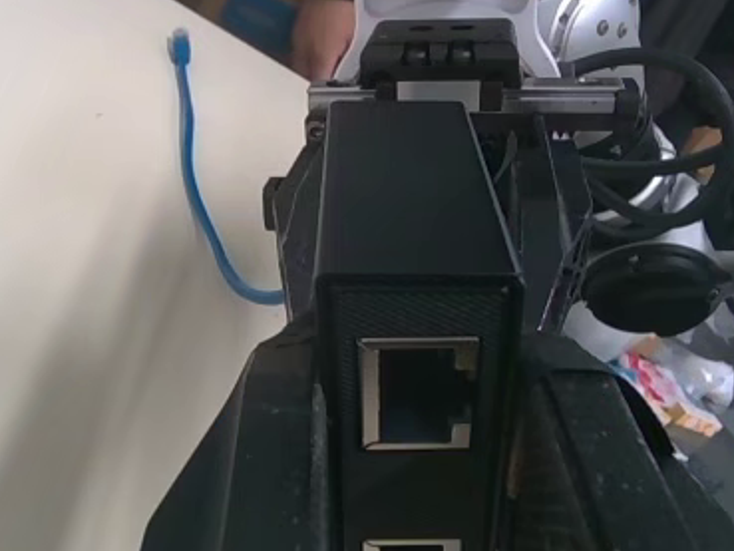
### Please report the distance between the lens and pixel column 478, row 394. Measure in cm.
Looks like 8.0 cm.

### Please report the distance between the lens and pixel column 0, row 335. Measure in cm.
Looks like 24.2 cm.

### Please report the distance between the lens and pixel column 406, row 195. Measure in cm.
Looks like 8.9 cm.

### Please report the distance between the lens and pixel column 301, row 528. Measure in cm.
Looks like 6.1 cm.

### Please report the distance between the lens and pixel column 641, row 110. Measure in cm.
Looks like 19.0 cm.

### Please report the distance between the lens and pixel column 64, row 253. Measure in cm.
Looks like 28.8 cm.

